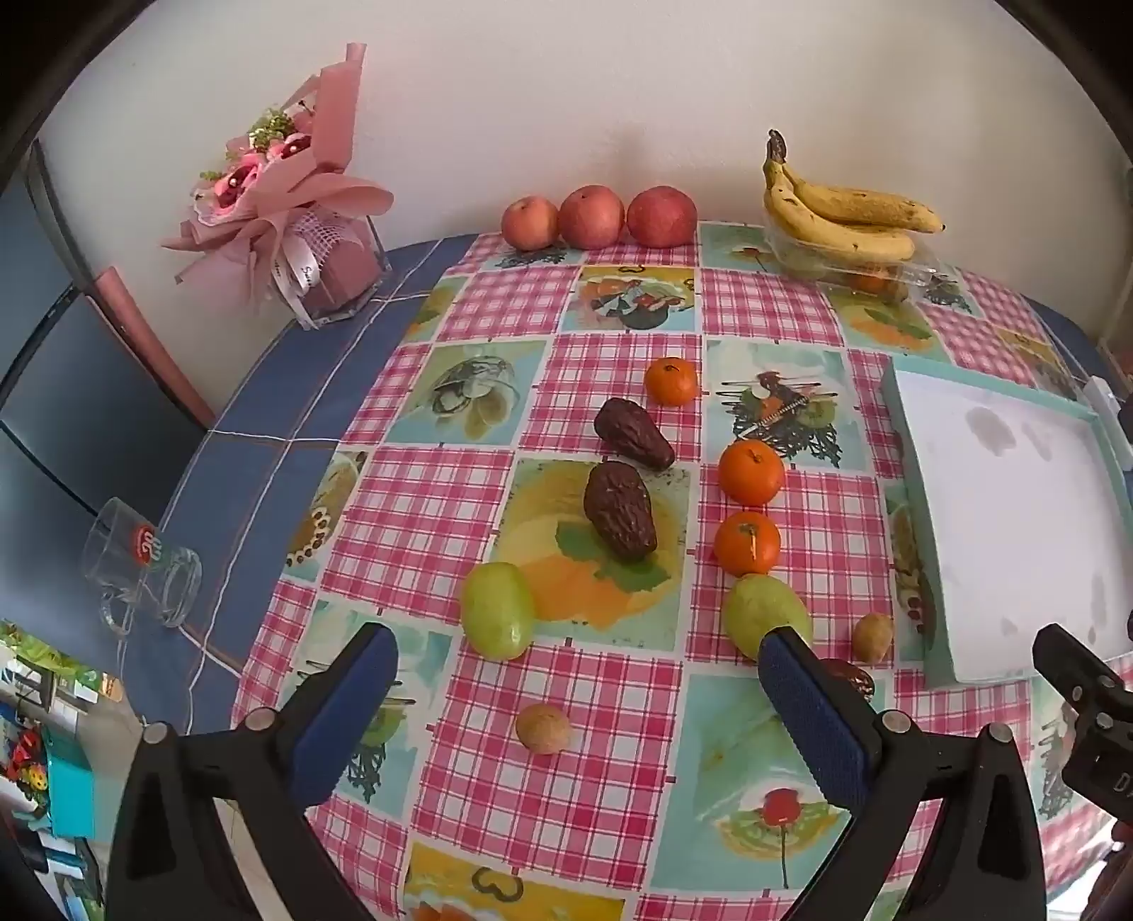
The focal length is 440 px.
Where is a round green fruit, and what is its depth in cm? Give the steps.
Position in the image: (497, 602)
Edges: (498, 562), (498, 660)
Size in the image = 660 - 562 = 98 px
Real size ~ 5.0 cm
Depth = focal length * real size / size in the image = 440 * 5.0 / 98 = 22.4 cm
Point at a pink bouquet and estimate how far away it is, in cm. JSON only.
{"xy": [281, 215], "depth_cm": 27.2}
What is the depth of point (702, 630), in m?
0.22
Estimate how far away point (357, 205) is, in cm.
31.3
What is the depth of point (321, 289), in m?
0.43
